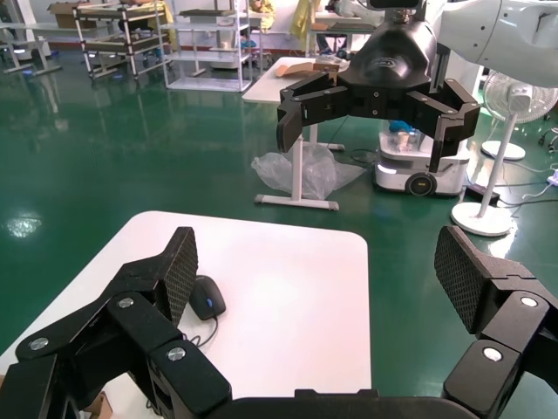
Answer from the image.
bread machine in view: no
depth at the point at (244, 297): 68.5 centimeters
the mouse depth: 64.0 centimeters
real distance the point at (229, 260) to the point at (298, 319): 19.9 centimeters
